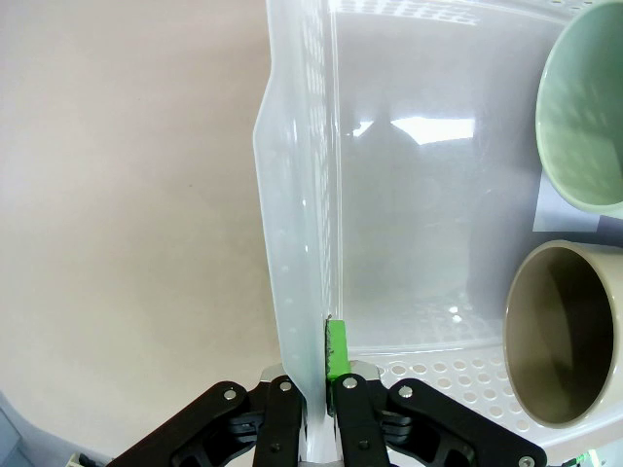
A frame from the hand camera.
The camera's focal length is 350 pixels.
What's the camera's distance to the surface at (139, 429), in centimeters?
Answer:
around 27.8 cm
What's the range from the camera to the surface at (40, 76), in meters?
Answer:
around 0.152 m
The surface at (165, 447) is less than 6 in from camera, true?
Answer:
yes
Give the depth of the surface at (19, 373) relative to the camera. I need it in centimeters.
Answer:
around 28.1 cm
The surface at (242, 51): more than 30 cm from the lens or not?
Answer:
no
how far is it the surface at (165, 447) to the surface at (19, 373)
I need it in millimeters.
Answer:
around 375 mm
